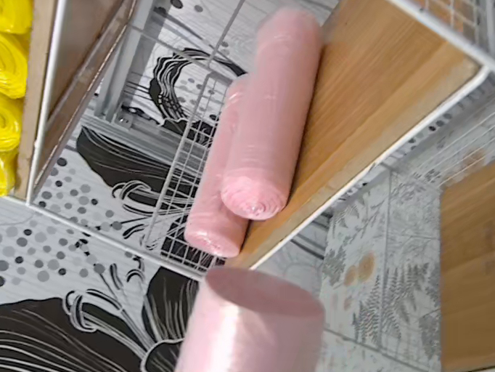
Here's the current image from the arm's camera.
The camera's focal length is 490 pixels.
How long do you think the pale pink roll @ 273,110 is?
A) 6 inches
B) 17 inches
C) 10 inches
D) 4 inches
Answer: A
Quick check: width of the pale pink roll @ 273,110? Roughly is fine.
Answer: 2 inches
